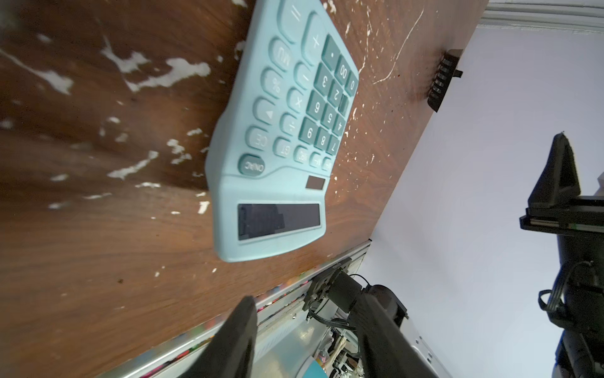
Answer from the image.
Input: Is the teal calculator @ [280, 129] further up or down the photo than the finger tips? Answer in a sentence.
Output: The teal calculator @ [280, 129] is further up in the photo.
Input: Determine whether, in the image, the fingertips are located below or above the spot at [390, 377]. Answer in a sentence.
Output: The fingertips appear above the spot at [390, 377] in the image.
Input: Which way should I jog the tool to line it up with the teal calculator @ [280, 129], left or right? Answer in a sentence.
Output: The teal calculator @ [280, 129] is positioned to the gripper's left.
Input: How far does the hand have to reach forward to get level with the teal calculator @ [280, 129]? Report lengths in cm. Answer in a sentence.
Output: The axial distance from the jaws to the teal calculator @ [280, 129] is 6.0 centimetres.
